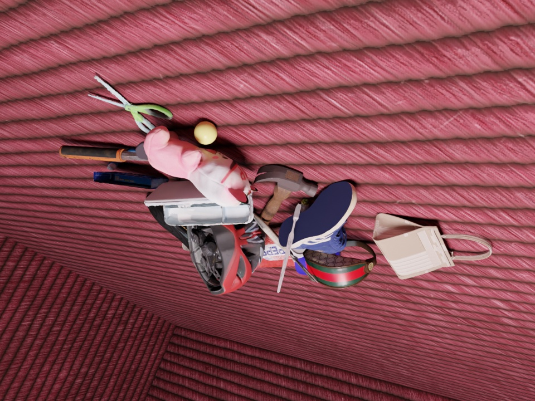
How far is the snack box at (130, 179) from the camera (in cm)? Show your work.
Edges: (93, 173), (167, 181)
Actual span ≈ 17.2 cm
Span in the image = √((167 − 93)² + (181 − 173)²) = 74 px
Focal length ≈ 510 px
Distance from the camera = focal length × actual span ÷ span in the image = 510 × 17.2 ÷ 74 = 118.5 cm
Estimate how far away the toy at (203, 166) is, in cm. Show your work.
Edges: (146, 136), (247, 195)
Actual span ≈ 21.2 cm
Span in the image = √((247 − 146)² + (195 − 136)²) = 117 px
Distance from the camera = focal length × actual span ÷ span in the image = 510 × 21.2 ÷ 117 = 92.4 cm
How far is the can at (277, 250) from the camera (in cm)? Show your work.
Edges: (264, 247), (303, 252)
Actual span ≈ 9.3 cm
Span in the image = √((303 − 264)² + (252 − 247)²) = 39 px
Distance from the camera = focal length × actual span ÷ span in the image = 510 × 9.3 ÷ 39 = 121.6 cm
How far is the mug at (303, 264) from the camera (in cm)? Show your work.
Edges: (299, 273), (339, 252)
Actual span ≈ 11.2 cm
Span in the image = √((339 − 299)² + (273 − 252)²) = 45 px
Distance from the camera = focal length × actual span ÷ span in the image = 510 × 11.2 ÷ 45 = 126.9 cm
